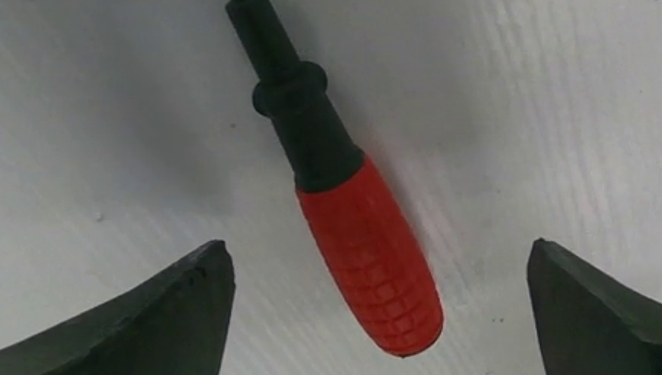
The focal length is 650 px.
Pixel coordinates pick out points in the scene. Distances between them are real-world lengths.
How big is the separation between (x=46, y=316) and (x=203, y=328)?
77 mm

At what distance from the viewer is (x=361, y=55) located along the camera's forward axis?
14.4cm

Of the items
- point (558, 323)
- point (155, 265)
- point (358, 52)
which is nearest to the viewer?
point (558, 323)

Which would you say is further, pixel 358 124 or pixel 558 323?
pixel 358 124

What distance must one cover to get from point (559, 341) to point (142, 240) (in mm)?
106

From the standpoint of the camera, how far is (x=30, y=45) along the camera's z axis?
13.9 centimetres

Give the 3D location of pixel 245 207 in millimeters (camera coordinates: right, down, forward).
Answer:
(-21, 5, 167)

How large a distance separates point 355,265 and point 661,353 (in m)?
0.087

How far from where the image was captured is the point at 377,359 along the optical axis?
0.204 meters

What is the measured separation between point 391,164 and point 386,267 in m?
0.026

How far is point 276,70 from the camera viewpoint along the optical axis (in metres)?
0.139

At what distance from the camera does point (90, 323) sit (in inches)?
3.90

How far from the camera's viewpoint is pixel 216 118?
0.152 m

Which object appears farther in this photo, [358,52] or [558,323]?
[358,52]

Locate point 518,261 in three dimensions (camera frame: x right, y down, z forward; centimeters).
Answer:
(5.4, 2.1, 18.3)

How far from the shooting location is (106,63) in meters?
0.142

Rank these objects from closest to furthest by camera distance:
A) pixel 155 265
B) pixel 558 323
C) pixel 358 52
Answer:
pixel 558 323, pixel 358 52, pixel 155 265

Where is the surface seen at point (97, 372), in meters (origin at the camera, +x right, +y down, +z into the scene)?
(-0.029, 0.023, 0.084)

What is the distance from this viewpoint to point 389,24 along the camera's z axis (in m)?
0.140

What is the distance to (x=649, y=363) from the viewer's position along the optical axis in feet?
0.262

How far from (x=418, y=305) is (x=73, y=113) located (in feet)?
0.309

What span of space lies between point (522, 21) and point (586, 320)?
0.229 ft

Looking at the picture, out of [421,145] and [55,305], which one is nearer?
[421,145]
